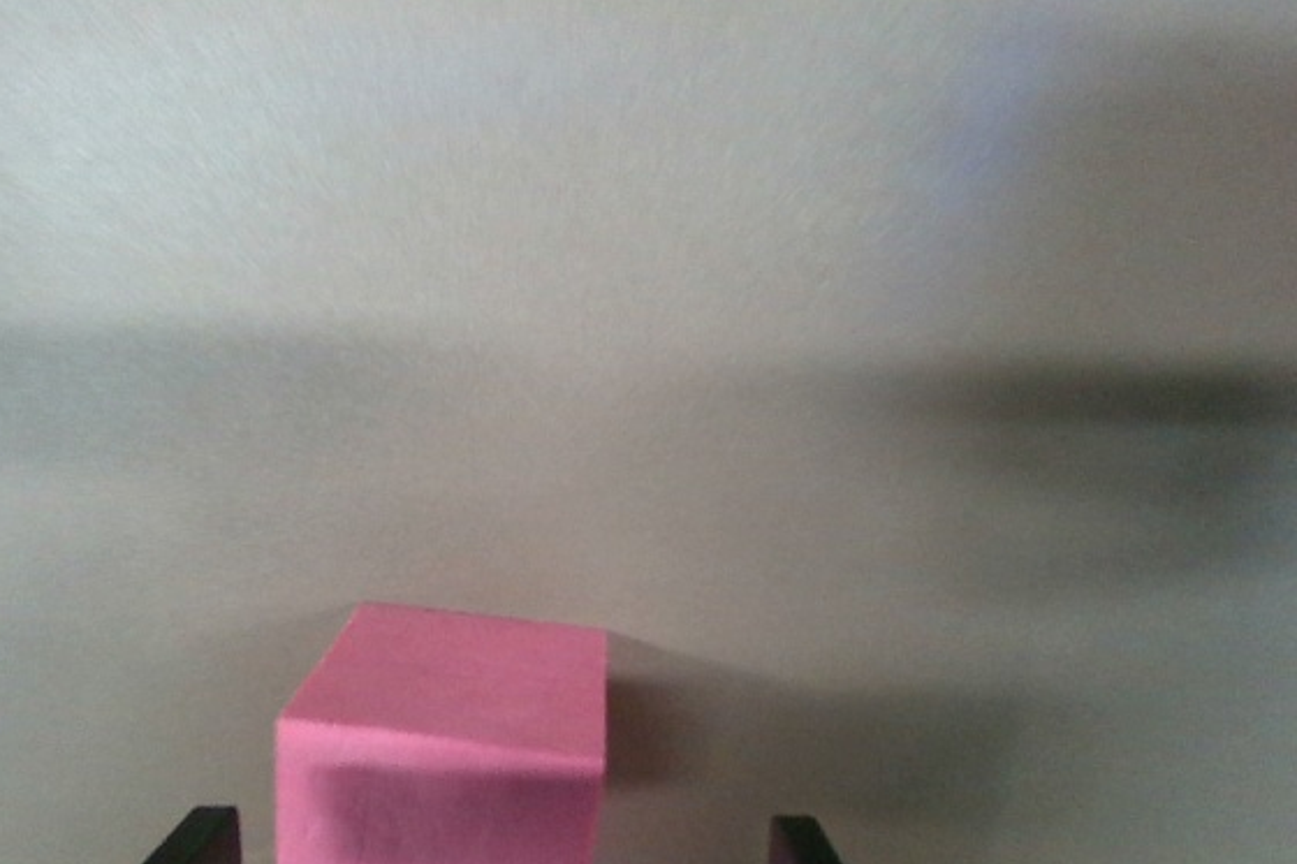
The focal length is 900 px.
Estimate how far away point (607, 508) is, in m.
0.21
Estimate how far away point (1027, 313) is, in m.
0.19
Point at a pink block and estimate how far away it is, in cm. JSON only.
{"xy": [445, 733], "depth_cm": 16.3}
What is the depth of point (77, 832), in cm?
23.6
